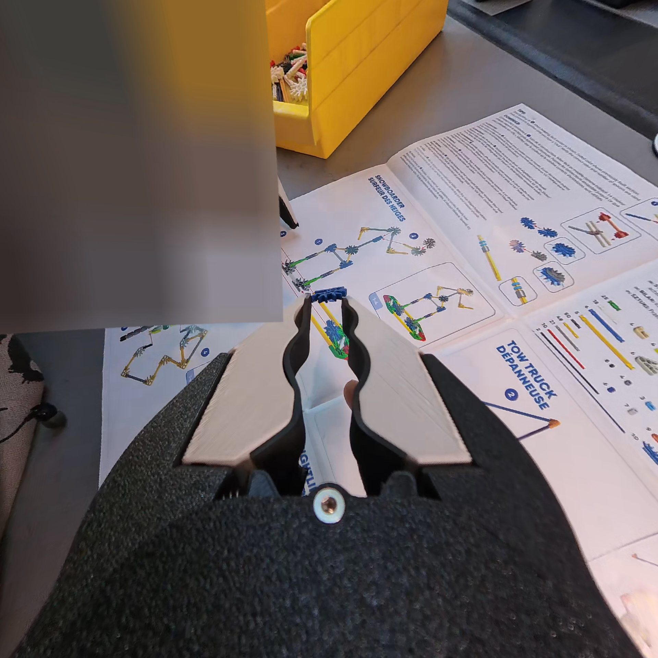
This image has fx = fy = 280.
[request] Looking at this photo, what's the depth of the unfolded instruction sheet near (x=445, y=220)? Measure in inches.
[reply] 8.6in
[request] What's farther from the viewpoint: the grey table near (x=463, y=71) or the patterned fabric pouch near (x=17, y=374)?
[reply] The grey table
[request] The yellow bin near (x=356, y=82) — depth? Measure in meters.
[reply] 0.257m
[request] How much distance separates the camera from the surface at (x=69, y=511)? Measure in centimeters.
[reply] 17.8cm
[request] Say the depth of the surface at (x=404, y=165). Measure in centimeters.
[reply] 25.5cm
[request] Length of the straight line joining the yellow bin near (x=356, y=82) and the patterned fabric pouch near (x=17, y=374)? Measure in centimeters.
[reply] 37.8cm
